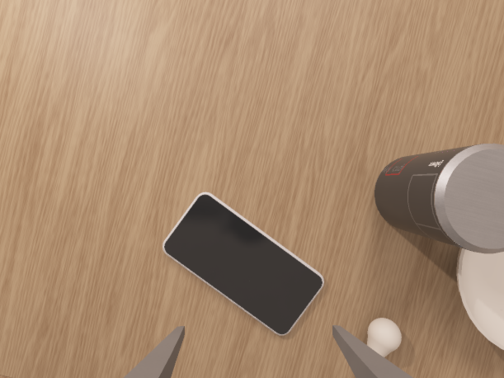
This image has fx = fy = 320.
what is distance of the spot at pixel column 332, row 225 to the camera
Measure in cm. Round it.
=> approximately 32 centimetres
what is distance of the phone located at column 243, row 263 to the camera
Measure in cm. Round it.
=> approximately 31 centimetres
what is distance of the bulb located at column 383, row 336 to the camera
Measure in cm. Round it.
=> approximately 30 centimetres
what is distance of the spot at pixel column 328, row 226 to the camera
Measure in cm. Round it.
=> approximately 32 centimetres
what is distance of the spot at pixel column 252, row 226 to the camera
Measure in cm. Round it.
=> approximately 31 centimetres
